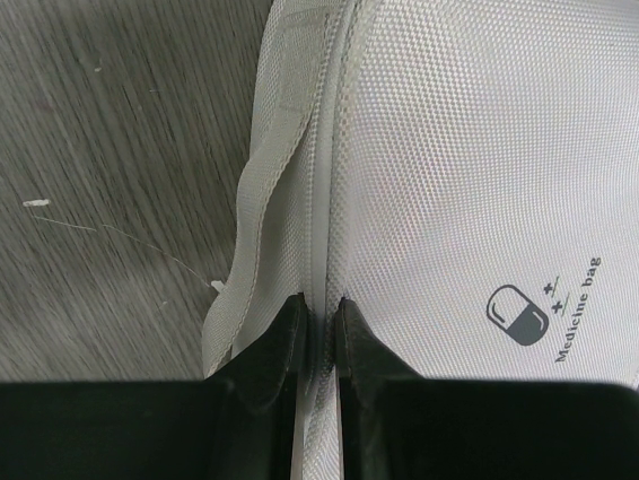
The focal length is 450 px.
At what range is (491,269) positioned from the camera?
162 millimetres

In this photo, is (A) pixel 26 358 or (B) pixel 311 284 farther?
(A) pixel 26 358

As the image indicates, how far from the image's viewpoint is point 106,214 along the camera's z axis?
17.9cm

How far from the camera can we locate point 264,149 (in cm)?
13.8

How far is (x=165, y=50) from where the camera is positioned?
0.550 feet

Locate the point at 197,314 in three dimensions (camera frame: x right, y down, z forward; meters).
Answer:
(-0.059, 0.036, 0.212)

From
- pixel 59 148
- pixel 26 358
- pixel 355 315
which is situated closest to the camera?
pixel 355 315

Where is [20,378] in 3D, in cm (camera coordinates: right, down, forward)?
(-12.7, 5.9, 18.8)

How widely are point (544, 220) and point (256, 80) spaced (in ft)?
0.403

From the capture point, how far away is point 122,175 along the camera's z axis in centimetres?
17.6

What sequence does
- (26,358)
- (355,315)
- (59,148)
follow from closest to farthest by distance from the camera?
(355,315)
(59,148)
(26,358)

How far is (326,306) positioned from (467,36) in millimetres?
86

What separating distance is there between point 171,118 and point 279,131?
2.65 inches

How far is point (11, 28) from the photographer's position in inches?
5.79

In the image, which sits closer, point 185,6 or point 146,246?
point 185,6

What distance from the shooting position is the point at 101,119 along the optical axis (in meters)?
0.167

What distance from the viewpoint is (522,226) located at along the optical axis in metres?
0.160

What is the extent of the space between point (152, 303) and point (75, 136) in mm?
77

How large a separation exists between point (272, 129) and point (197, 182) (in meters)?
0.067

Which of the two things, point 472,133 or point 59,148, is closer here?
point 472,133

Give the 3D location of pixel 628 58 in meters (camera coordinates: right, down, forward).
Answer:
(0.106, -0.063, 0.151)

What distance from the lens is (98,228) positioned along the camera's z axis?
0.180 meters

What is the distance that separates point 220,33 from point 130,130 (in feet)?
0.168
